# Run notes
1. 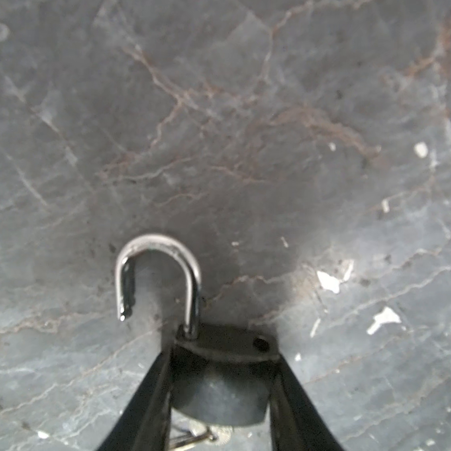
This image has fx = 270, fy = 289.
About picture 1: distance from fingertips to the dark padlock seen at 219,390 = 1.6cm.
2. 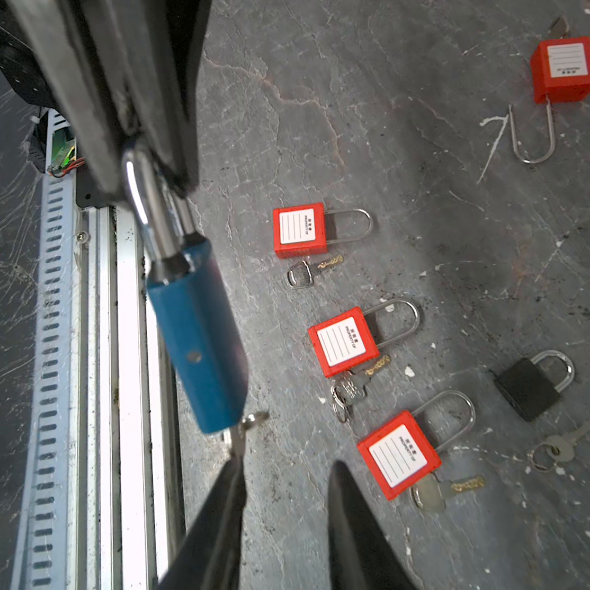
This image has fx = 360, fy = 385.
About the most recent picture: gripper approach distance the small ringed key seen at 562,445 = 10.7cm.
